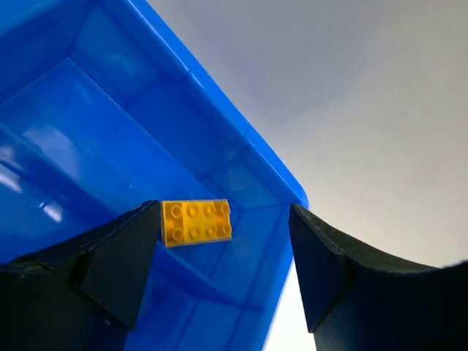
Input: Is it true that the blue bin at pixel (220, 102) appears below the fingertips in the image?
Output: No.
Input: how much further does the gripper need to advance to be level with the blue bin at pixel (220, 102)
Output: 63 millimetres.
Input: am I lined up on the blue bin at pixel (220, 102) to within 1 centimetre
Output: No
